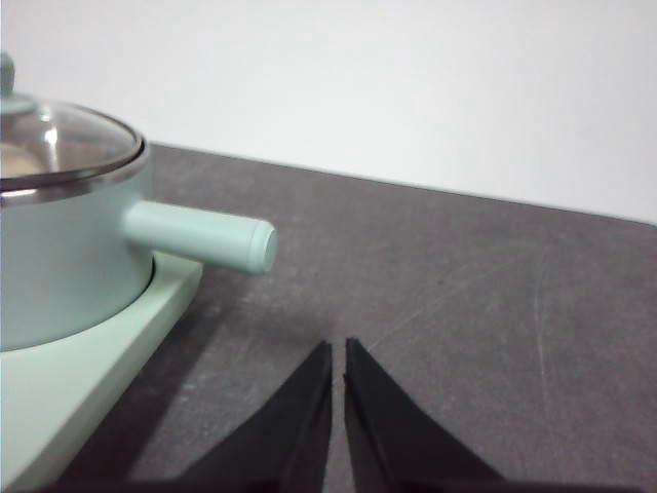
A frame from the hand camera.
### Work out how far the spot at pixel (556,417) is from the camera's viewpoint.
The spot at pixel (556,417) sits about 32.6 cm away.

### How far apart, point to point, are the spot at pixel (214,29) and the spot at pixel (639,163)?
Somewhere around 64.0 cm.

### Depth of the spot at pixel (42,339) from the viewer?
Somewhere near 24.8 cm.

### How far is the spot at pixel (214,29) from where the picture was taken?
The depth is 66.5 cm.

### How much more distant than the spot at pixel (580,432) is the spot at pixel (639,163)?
Close to 35.3 cm.

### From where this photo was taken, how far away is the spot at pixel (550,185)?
70.0 cm, roughly.

